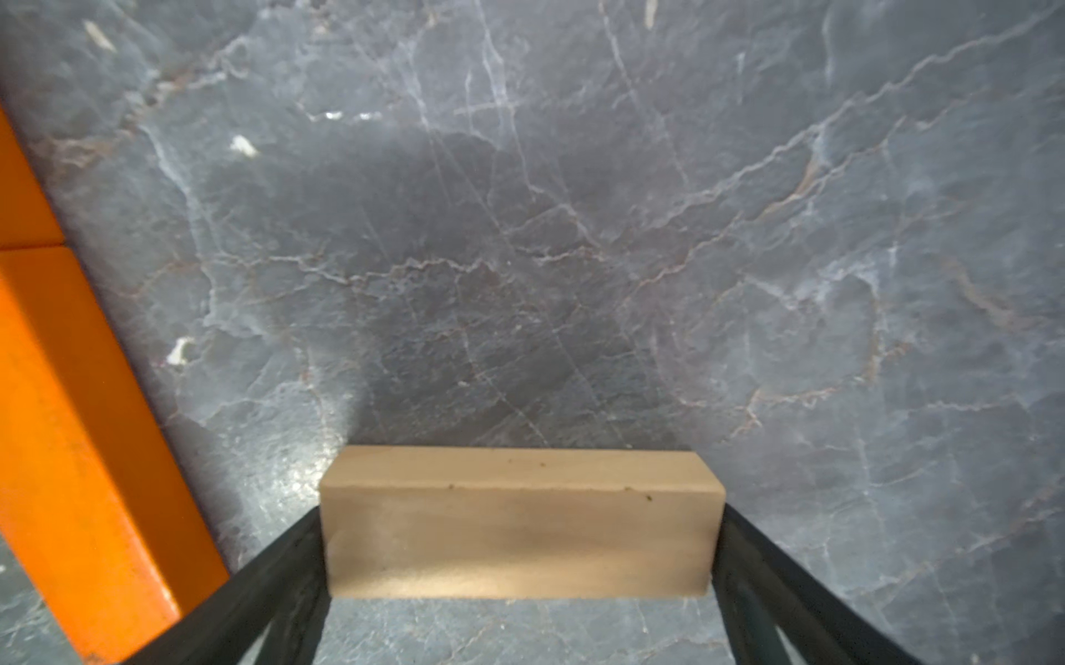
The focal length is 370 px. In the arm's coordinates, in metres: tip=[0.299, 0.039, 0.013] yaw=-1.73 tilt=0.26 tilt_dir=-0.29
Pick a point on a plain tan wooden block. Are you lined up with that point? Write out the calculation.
Plain tan wooden block: at (441, 522)
Where the gripper would land: (525, 534)
Offset right in the picture ≈ -0.019 m
Offset up in the picture ≈ 0.012 m
Picture right, in the arm's axes = (cos(yaw), sin(yaw)) = (cos(-1.73), sin(-1.73)) = (-0.159, -0.987)
Picture up, in the arm's axes = (-sin(yaw), cos(yaw)) = (0.987, -0.159)
Move = offset right × picture right + offset up × picture up = -0.019 × (-0.159, -0.987) + 0.012 × (0.987, -0.159) = (0.015, 0.017) m
New position = tip + move = (0.299, 0.039) + (0.015, 0.017) = (0.314, 0.056) m
Length of the move = √(0.015² + 0.017²) = 0.023 m
Lined up (within 0.02 m)? 0.023 ≥ 0.02, so no
